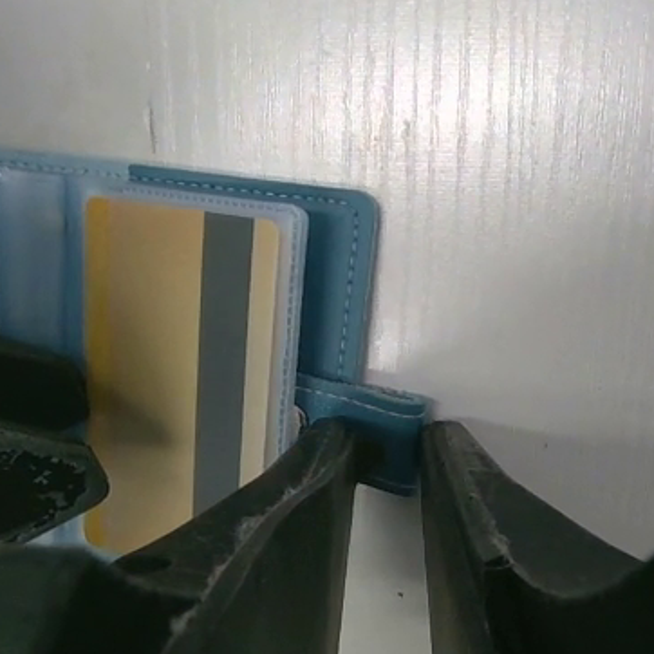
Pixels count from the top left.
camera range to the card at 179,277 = 149 mm
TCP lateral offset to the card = 44 mm to the left
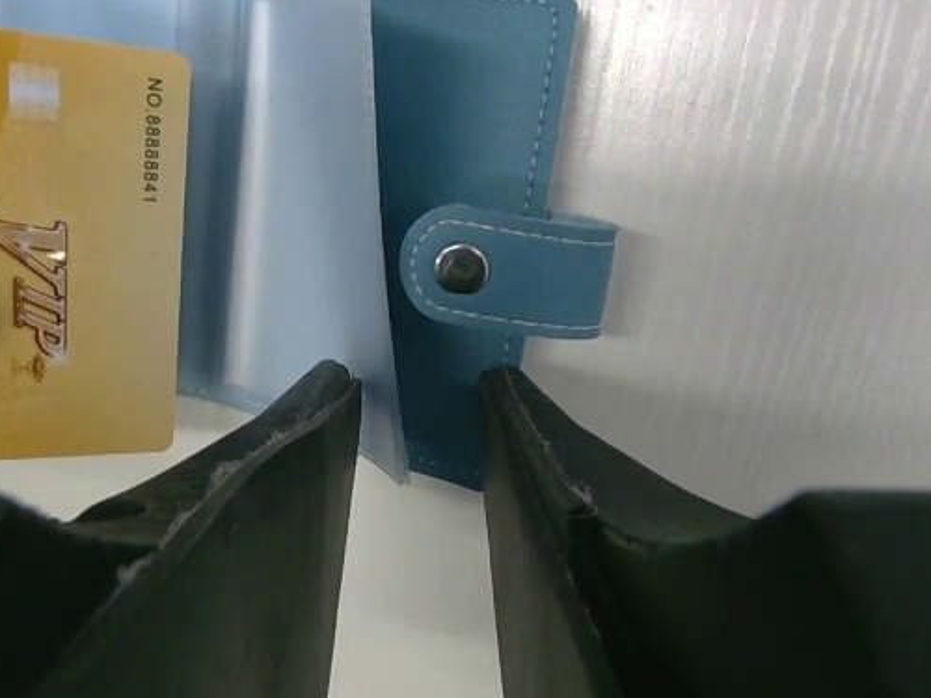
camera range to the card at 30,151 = 128 mm
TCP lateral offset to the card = 68 mm to the left
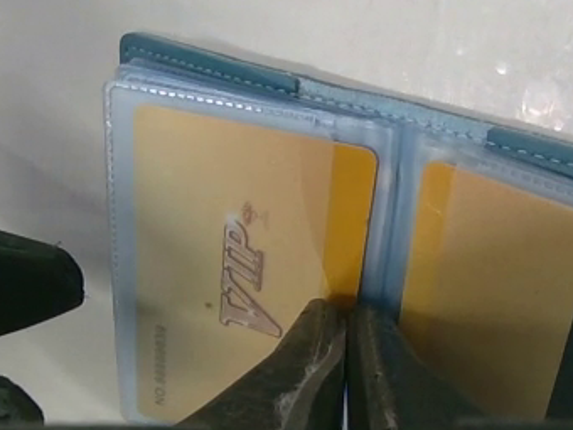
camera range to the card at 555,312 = 120 mm
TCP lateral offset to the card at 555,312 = 38 mm to the right
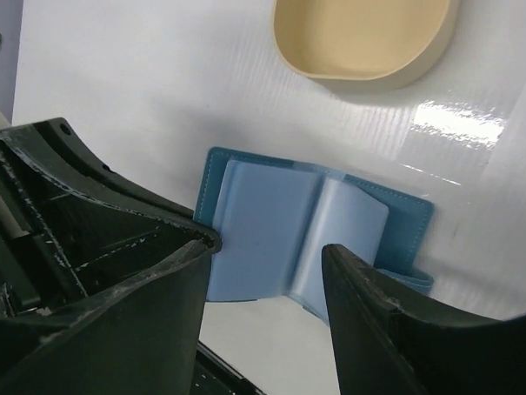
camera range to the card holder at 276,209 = 212 mm
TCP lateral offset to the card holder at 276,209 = 3 mm to the right
